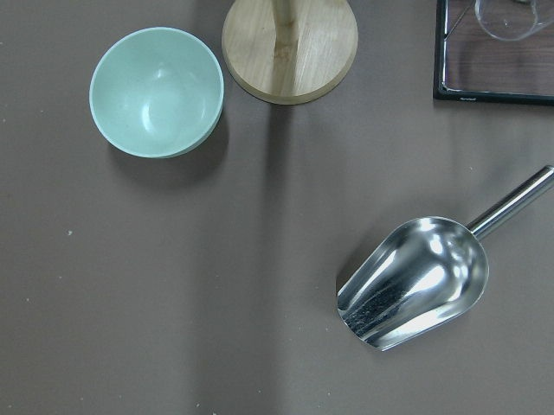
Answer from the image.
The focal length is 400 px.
Question: How broad is the pale green bowl? Answer in inches. Format: JSON
Answer: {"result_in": 5.3}

